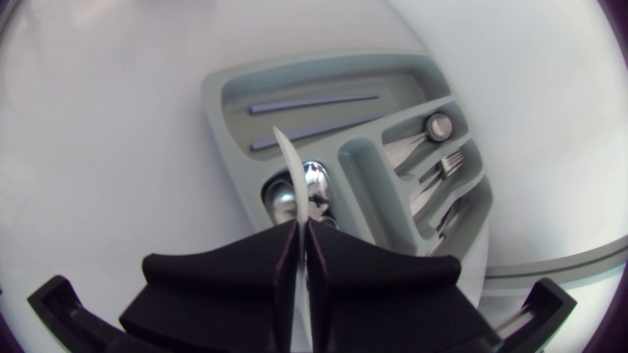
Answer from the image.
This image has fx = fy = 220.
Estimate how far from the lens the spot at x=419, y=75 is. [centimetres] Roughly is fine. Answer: 33 centimetres.
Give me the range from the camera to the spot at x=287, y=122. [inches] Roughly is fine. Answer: 8 inches.
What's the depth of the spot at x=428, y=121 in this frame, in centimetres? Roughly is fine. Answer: 30 centimetres.
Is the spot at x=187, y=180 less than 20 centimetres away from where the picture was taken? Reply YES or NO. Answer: YES.
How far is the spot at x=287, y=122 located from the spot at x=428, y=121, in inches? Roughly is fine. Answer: 9 inches.
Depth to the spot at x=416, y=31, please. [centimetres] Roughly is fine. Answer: 45 centimetres.
